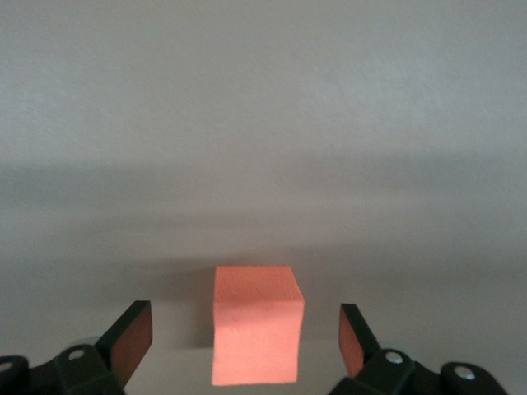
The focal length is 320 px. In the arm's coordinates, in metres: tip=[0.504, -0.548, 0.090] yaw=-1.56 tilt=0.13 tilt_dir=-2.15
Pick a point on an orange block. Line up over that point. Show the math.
Orange block: pixel (256, 325)
Where the gripper would land: (240, 260)
Error right in the image ≈ 0.008 m
Error up in the image ≈ -0.024 m
Image right, in the arm's axes = (cos(yaw), sin(yaw)) = (cos(-1.56), sin(-1.56)) = (0.011, -1.000)
Image up, in the arm's axes = (-sin(yaw), cos(yaw)) = (1.000, 0.011)
Move = error right × image right + error up × image up = 0.008 × (0.011, -1.000) + (-0.024) × (1.000, 0.011) = (-0.024, -0.008) m
Target = tip + move = (0.504, -0.548) + (-0.024, -0.008) = (0.480, -0.556) m
Length of the move = √((-0.024)² + (-0.008)²) = 0.025 m
Already lined up (within 0.02 m)? 0.025 ≥ 0.02, so no
